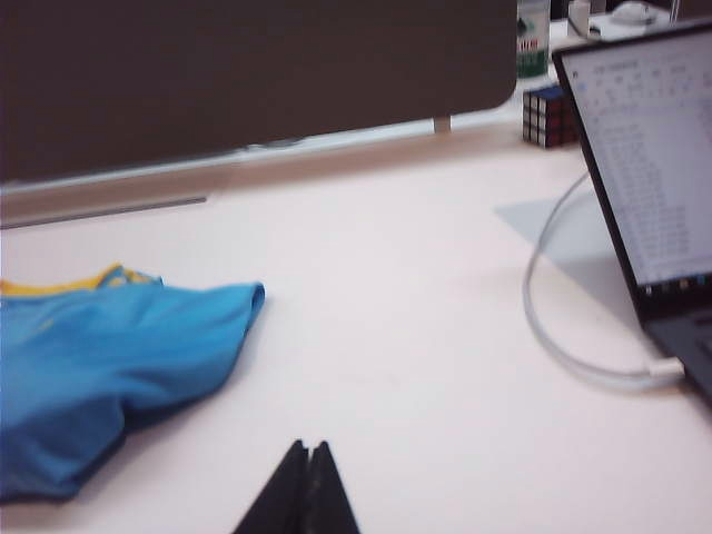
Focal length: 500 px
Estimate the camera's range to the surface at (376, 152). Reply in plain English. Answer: Looks like 0.73 meters.
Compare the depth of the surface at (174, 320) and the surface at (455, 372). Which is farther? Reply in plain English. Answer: the surface at (174, 320)
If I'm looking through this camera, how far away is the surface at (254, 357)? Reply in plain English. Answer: It's 0.38 meters away.
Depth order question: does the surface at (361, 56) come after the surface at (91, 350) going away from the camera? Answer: Yes
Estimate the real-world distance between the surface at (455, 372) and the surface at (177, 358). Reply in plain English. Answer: About 0.19 meters, straight-line.
